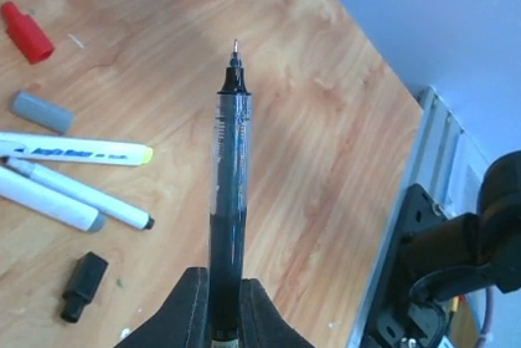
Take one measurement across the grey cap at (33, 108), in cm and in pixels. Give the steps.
Actual span ≈ 3.2 cm
Endpoints: (11, 99), (71, 125)
Span in pixels = sqrt((71 - 11)^2 + (125 - 99)^2) = 65 px
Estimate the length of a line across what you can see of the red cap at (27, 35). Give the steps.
Actual span ≈ 3.6 cm
Endpoints: (4, 4), (45, 58)
Span in pixels = sqrt((45 - 4)^2 + (58 - 4)^2) = 68 px
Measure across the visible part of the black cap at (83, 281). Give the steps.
Actual span ≈ 3.5 cm
Endpoints: (66, 321), (96, 254)
Span in pixels = sqrt((96 - 66)^2 + (321 - 254)^2) = 73 px
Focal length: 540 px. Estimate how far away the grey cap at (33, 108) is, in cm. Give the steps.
Distance from the camera = focal length * actual span / span in pixels = 540 * 3.2 / 65 = 26.6 cm
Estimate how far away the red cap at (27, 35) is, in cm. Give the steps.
Distance from the camera = focal length * actual span / span in pixels = 540 * 3.6 / 68 = 28.6 cm
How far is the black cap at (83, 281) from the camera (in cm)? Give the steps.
Distance from the camera = focal length * actual span / span in pixels = 540 * 3.5 / 73 = 25.9 cm
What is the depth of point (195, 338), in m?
0.098
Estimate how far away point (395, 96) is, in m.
0.595
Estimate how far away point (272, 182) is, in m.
0.395
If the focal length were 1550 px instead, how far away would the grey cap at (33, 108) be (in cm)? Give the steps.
Distance from the camera = focal length * actual span / span in pixels = 1550 * 3.2 / 65 = 76.3 cm
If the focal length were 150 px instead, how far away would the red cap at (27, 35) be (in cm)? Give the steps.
Distance from the camera = focal length * actual span / span in pixels = 150 * 3.6 / 68 = 7.9 cm
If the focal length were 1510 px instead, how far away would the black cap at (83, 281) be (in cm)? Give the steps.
Distance from the camera = focal length * actual span / span in pixels = 1510 * 3.5 / 73 = 72.4 cm
